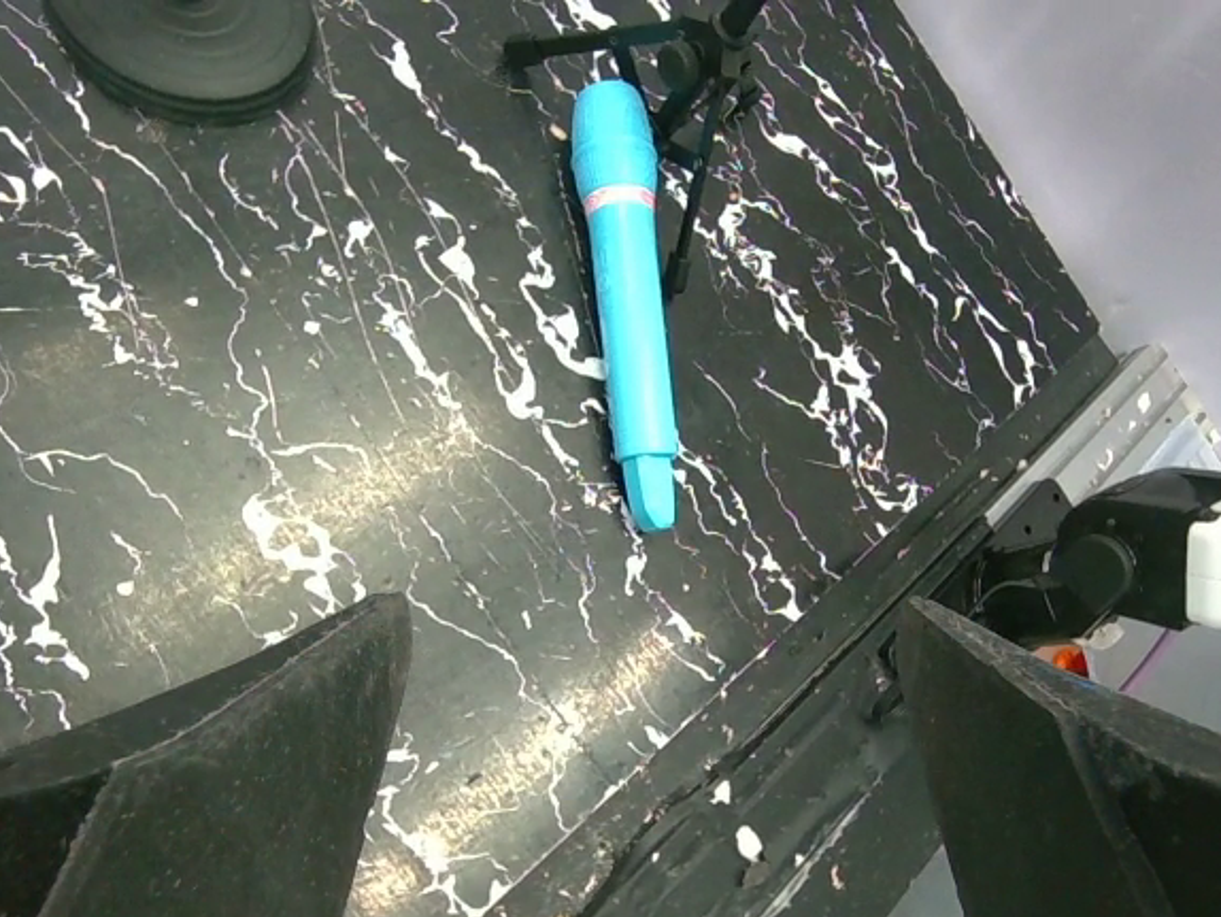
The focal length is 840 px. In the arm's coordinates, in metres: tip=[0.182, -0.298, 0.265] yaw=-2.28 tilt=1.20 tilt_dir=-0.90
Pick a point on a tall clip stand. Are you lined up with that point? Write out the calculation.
Tall clip stand: at (705, 62)
Going straight down, the gripper lands at: (400, 701)
Offset right in the image ≈ 0.098 m
Offset up in the image ≈ 0.302 m
Image right, in the arm's axes = (cos(yaw), sin(yaw)) = (cos(-2.28), sin(-2.28)) = (-0.651, -0.759)
Image up, in the arm's axes = (-sin(yaw), cos(yaw)) = (0.759, -0.651)
Move = offset right * image right + offset up * image up = 0.098 * (-0.651, -0.759) + 0.302 * (0.759, -0.651) = (0.165, -0.271) m
New position = tip + move = (0.182, -0.298) + (0.165, -0.271) = (0.347, -0.569) m
Length of the move = sqrt(0.165^2 + (-0.271)^2) = 0.317 m
Lined up (within 0.02 m)? 0.317 >= 0.02, so no
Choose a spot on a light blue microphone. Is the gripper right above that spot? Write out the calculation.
Light blue microphone: at (615, 160)
Going straight down, the gripper lands at: (400, 701)
Offset right in the image ≈ 0.072 m
Offset up in the image ≈ 0.270 m
Image right, in the arm's axes = (cos(yaw), sin(yaw)) = (cos(-2.28), sin(-2.28)) = (-0.651, -0.759)
Image up, in the arm's axes = (-sin(yaw), cos(yaw)) = (0.759, -0.651)
Move = offset right * image right + offset up * image up = 0.072 * (-0.651, -0.759) + 0.270 * (0.759, -0.651) = (0.158, -0.230) m
New position = tip + move = (0.182, -0.298) + (0.158, -0.230) = (0.340, -0.528) m
Length of the move = sqrt(0.158^2 + (-0.230)^2) = 0.279 m
Lined up (within 0.02 m)? 0.279 >= 0.02, so no
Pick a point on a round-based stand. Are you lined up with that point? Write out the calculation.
Round-based stand: at (198, 62)
Going straight down, the gripper lands at: (400, 701)
Offset right in the image ≈ -0.118 m
Offset up in the image ≈ 0.271 m
Image right, in the arm's axes = (cos(yaw), sin(yaw)) = (cos(-2.28), sin(-2.28)) = (-0.651, -0.759)
Image up, in the arm's axes = (-sin(yaw), cos(yaw)) = (0.759, -0.651)
Move = offset right * image right + offset up * image up = -0.118 * (-0.651, -0.759) + 0.271 * (0.759, -0.651) = (0.283, -0.087) m
New position = tip + move = (0.182, -0.298) + (0.283, -0.087) = (0.465, -0.385) m
Length of the move = sqrt(0.283^2 + (-0.087)^2) = 0.296 m
Lined up (within 0.02 m)? 0.296 >= 0.02, so no
